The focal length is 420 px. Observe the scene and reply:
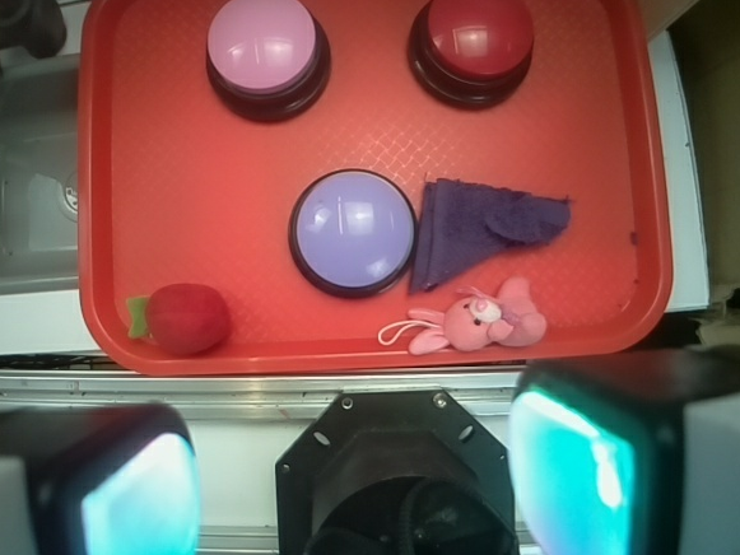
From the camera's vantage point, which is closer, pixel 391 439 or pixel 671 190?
pixel 391 439

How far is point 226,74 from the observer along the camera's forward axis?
26.2 cm

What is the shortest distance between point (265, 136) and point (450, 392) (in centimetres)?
21.4

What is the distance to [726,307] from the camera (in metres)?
0.315

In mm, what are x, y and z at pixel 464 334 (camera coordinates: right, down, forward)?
(59, 35, 263)

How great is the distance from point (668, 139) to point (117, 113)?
414mm

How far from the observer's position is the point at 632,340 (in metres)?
0.290

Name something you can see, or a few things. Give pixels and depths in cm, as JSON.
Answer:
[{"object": "purple cloth", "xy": [474, 228], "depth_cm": 27.7}, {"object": "lavender-blue button", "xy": [353, 228], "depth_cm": 25.5}, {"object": "pink plush bunny", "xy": [478, 321], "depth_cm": 25.9}, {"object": "orange tray", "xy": [353, 139], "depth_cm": 29.0}, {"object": "red button", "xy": [473, 36], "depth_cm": 26.1}, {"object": "pink-domed button", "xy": [265, 49], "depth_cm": 25.9}]

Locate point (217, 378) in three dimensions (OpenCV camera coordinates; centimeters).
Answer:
(-9.9, 6.6, 26.7)

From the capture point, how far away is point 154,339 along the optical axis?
249 millimetres

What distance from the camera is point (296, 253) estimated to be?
262 mm

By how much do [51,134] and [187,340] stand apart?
0.193m

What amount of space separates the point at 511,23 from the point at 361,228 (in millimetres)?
165

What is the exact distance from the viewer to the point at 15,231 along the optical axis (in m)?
0.279

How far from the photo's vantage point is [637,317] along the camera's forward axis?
29.2 cm

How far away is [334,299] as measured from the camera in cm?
28.4
